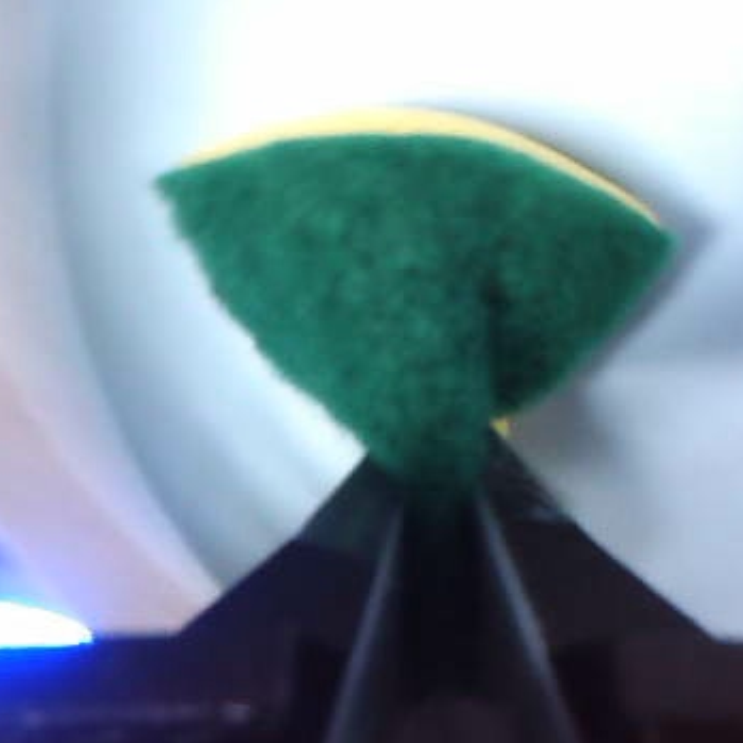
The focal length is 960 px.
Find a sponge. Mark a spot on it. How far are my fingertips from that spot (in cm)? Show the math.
Where the fingertips would meet: pixel (436, 452), depth ≈ 13.4 cm
Sponge: pixel (423, 263), depth ≈ 14.6 cm
Ahead = object depth - fingertip depth = 14.6 - 13.4 = 1.2 cm
Right of the fingertips ≈ -0.2 cm
Down from the fingertips ≈ -2.6 cm
Straight-line distance = √(ahead² + right² + down²) = √(1.2² + (-0.2)² + (-2.6)²) = 2.9 cm
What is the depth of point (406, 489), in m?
0.111
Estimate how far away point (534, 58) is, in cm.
16.0
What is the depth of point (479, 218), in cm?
15.1
